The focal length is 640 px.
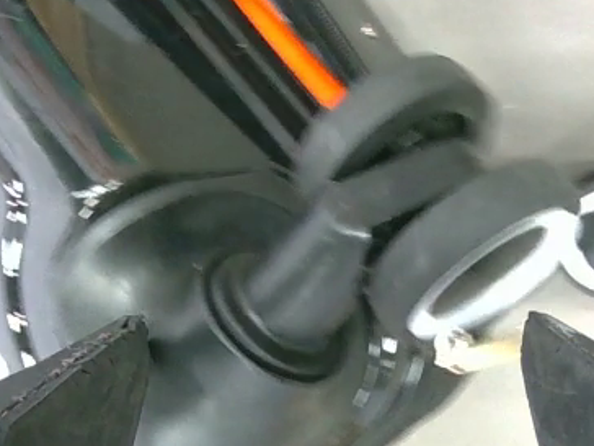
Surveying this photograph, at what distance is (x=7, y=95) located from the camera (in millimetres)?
173

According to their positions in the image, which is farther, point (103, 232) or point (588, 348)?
point (103, 232)

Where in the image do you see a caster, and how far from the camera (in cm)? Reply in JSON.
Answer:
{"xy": [288, 283], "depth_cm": 14.3}

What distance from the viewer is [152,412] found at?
0.504 feet

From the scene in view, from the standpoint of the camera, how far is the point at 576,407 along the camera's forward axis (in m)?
0.111

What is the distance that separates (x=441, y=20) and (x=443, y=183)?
0.718 feet

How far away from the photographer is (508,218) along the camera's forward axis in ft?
0.426

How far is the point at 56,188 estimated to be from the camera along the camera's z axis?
166mm

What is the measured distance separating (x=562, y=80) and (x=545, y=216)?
7.88 inches

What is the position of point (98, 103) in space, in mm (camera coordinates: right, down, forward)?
(-55, -33, 180)

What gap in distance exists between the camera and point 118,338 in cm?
13.1

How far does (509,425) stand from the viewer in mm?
340

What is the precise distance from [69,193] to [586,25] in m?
0.252

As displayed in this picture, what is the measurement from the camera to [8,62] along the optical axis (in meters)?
0.176

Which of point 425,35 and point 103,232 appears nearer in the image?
point 103,232

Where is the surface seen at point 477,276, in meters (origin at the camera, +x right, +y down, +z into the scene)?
(0.043, 0.013, 0.150)

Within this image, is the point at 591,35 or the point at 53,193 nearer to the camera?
the point at 53,193

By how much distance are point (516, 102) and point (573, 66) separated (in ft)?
0.102
